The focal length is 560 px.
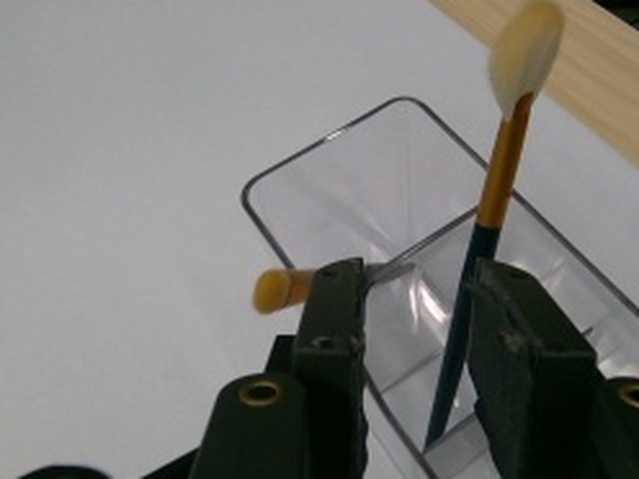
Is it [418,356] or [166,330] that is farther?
[166,330]

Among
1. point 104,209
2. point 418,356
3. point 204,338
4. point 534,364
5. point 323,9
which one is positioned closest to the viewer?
point 534,364

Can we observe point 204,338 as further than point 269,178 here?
Yes

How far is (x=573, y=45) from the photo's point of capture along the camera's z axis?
0.341 meters

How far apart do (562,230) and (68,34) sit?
33.4cm

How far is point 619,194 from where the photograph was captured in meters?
0.255

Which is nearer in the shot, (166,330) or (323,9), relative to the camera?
(166,330)

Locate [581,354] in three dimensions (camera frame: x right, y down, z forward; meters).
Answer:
(0.033, 0.015, 0.068)

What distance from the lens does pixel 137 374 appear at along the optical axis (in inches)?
9.75

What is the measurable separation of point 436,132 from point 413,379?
0.104 metres

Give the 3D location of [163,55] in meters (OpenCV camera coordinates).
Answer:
(-0.096, -0.114, 0.359)

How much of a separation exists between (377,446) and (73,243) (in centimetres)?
18.3

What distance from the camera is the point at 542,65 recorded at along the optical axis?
0.127 metres

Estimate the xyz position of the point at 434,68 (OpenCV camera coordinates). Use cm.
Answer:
(6.5, -9.7, 31.6)

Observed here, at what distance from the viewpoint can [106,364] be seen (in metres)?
0.253

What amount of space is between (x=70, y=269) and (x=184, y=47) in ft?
0.521

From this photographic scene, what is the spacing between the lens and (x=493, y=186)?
13.9 centimetres

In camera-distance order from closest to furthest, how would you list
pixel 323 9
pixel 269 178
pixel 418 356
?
pixel 269 178, pixel 418 356, pixel 323 9

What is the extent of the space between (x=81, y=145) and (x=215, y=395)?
6.88 inches

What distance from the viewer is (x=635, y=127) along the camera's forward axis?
0.989 ft

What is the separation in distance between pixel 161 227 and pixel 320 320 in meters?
0.222

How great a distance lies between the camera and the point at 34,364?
25.9 cm

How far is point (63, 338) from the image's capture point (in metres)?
0.264
